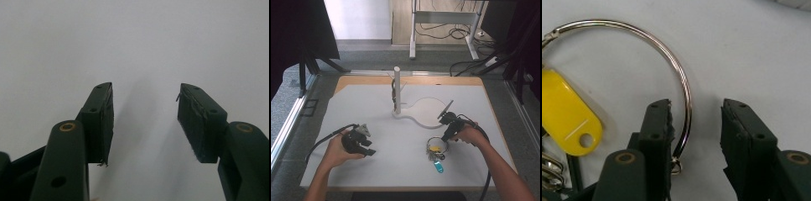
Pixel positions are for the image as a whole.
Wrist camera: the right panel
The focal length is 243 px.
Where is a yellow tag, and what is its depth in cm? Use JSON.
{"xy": [560, 110], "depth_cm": 11.5}
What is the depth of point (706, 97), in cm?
11.6
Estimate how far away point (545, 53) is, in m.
0.12
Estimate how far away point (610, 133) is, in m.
0.12
